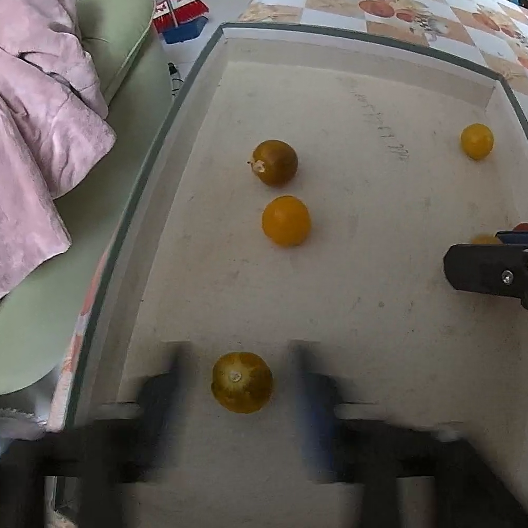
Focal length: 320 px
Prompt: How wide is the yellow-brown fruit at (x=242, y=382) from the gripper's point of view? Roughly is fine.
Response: About 0.02 metres.

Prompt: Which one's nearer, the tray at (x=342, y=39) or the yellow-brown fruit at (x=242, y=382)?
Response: The yellow-brown fruit.

